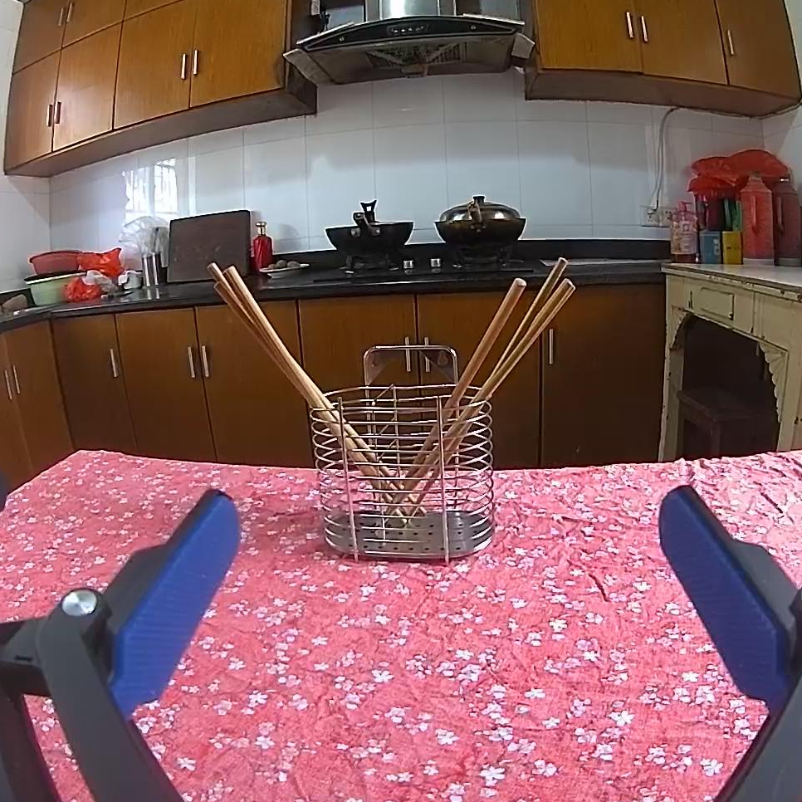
How long does the pot @ (482, 222) measure from end to end?
1: 30.0 centimetres 2: 18.2 centimetres
1: 30.0 centimetres
I want the one farther from the camera, the pink flowered cloth @ (524, 716) or the pot @ (482, 222).
1: the pink flowered cloth 2: the pot
2: the pot
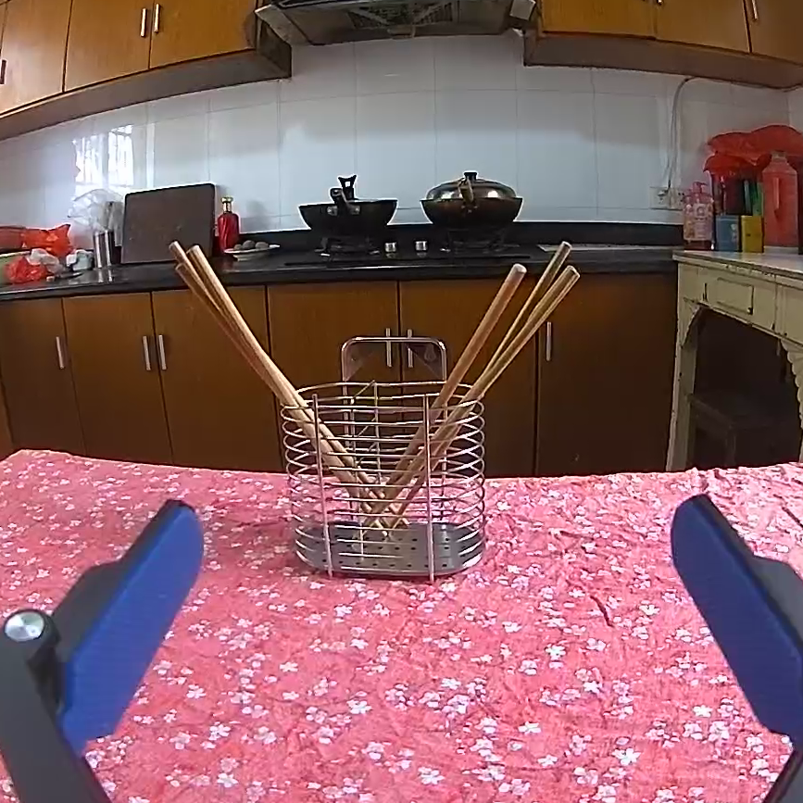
I want the one farther from the camera, the pot @ (469, 201) or the basket @ (356, 522).
1: the basket 2: the pot
2: the pot
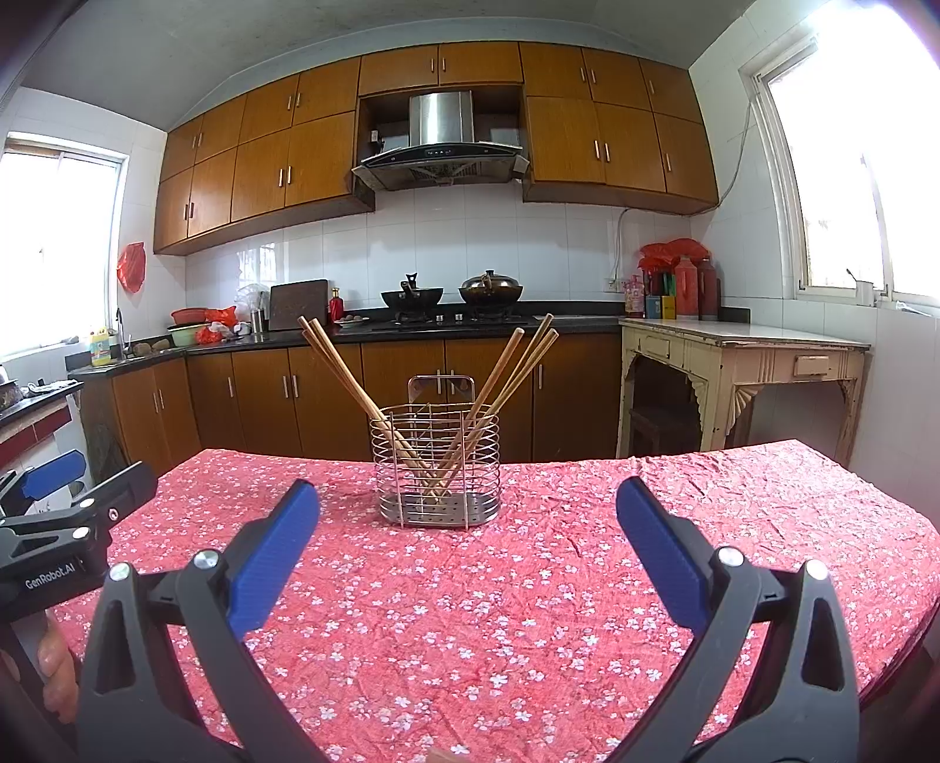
I want the one farther from the camera, the basket @ (458, 465) or the pot @ (491, 290).
1: the basket 2: the pot
2: the pot
